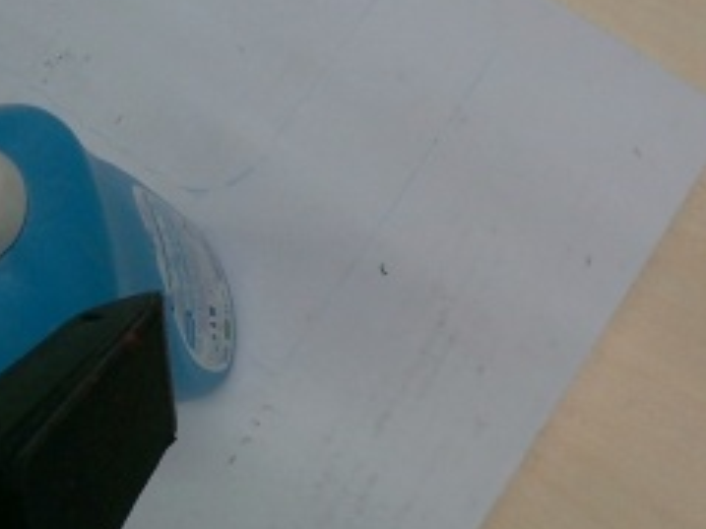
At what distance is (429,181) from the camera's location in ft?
1.11

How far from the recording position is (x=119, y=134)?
34.8cm

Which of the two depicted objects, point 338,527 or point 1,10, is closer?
point 338,527

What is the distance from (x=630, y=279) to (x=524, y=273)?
56 millimetres

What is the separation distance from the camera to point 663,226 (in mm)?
332

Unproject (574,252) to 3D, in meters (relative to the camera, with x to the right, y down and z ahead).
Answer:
(0.116, -0.006, 0.330)

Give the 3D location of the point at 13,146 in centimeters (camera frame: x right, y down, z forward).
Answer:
(-8.9, -3.1, 17.5)

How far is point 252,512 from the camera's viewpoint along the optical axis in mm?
309

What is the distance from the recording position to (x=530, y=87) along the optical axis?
13.71 inches

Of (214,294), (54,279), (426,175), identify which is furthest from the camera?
(426,175)

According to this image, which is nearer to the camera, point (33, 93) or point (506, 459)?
point (506, 459)

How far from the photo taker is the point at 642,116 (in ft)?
1.13

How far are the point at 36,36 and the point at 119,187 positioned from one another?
0.20 meters

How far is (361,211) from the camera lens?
1.104ft

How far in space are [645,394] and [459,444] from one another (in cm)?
9.9

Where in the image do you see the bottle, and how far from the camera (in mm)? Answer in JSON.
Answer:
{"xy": [60, 252], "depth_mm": 172}

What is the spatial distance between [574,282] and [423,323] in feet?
0.27

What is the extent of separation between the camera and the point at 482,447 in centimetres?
31.2
